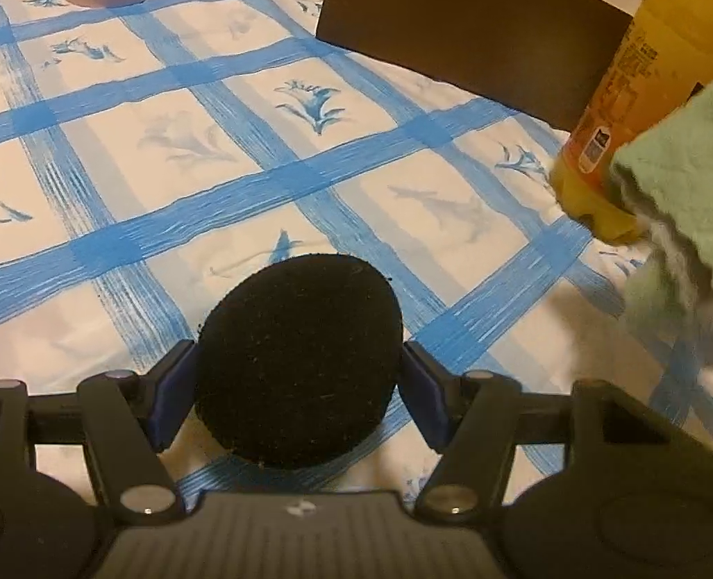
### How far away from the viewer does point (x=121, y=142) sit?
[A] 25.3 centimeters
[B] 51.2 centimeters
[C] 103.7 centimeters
[A] 25.3 centimeters

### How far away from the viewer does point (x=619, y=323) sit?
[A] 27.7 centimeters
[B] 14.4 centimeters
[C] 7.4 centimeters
[A] 27.7 centimeters

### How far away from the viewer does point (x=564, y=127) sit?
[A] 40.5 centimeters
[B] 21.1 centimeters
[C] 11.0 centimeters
[A] 40.5 centimeters

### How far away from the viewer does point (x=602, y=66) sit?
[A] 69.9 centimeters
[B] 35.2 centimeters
[B] 35.2 centimeters

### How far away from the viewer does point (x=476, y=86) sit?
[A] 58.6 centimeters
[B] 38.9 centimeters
[B] 38.9 centimeters

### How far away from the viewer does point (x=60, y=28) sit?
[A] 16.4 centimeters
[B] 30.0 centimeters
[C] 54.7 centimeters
[B] 30.0 centimeters

